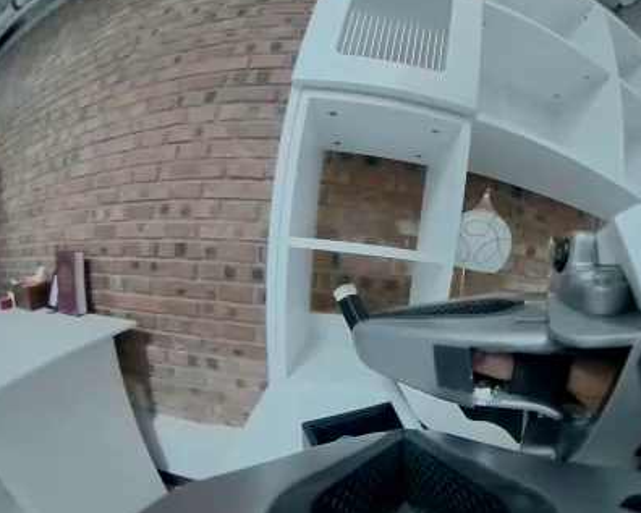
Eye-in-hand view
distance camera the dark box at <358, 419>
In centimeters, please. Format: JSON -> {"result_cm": 16.4}
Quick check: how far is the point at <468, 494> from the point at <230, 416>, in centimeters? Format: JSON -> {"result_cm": 93.1}
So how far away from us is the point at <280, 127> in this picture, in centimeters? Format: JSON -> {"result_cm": 70.1}
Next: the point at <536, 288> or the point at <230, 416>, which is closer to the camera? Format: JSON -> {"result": "point at <536, 288>"}
